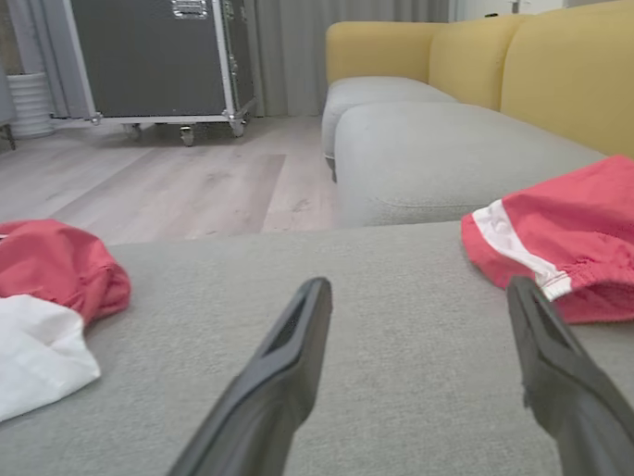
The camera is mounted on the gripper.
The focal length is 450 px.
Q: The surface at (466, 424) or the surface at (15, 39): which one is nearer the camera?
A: The surface at (466, 424).
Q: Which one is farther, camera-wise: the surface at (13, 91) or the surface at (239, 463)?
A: The surface at (13, 91).
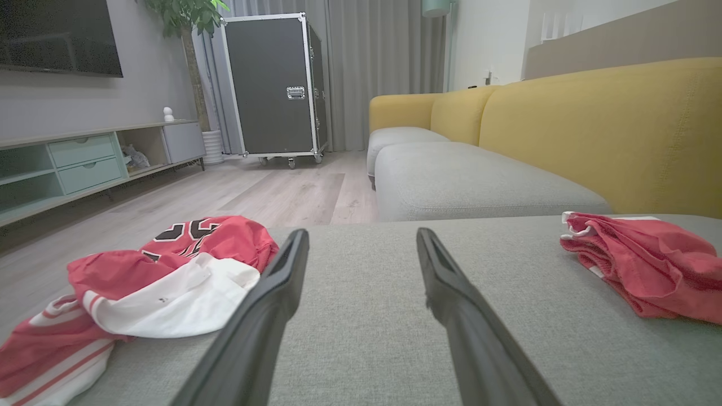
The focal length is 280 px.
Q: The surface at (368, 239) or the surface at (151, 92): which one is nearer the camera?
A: The surface at (368, 239).
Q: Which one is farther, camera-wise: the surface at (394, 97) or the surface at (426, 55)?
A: The surface at (426, 55).
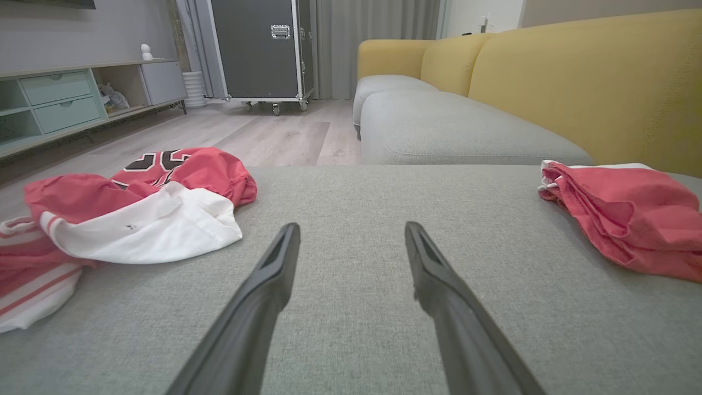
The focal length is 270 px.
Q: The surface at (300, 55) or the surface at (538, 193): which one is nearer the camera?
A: The surface at (538, 193).
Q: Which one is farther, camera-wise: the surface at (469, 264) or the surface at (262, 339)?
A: The surface at (469, 264).
